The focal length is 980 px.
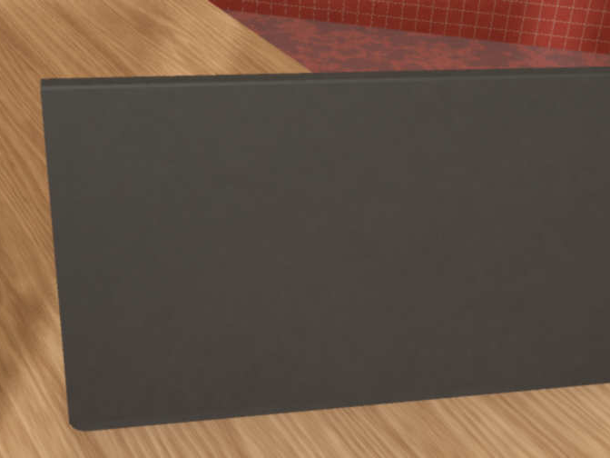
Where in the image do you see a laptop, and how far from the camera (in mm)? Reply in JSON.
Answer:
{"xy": [361, 234], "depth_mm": 450}

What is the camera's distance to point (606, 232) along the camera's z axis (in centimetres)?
48.1

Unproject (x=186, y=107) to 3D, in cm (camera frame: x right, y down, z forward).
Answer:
(-4.7, -4.8, 39.0)

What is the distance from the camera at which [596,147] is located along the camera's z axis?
44.6 centimetres

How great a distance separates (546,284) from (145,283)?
0.662ft

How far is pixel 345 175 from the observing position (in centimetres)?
42.7

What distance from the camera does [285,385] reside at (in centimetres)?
50.4

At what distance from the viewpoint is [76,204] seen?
408 millimetres

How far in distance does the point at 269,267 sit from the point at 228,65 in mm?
516

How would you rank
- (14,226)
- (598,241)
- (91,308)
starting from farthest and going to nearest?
(14,226) → (598,241) → (91,308)

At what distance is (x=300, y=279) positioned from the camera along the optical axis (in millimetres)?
460

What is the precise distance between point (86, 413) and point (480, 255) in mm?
210

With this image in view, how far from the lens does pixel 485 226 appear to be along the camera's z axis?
0.463 meters

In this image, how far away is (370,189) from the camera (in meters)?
0.435

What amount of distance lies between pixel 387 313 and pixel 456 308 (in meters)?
0.036

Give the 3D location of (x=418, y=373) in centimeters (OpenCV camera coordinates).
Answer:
(6.0, 7.6, 51.8)

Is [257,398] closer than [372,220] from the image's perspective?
No

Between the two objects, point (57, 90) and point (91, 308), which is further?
point (91, 308)
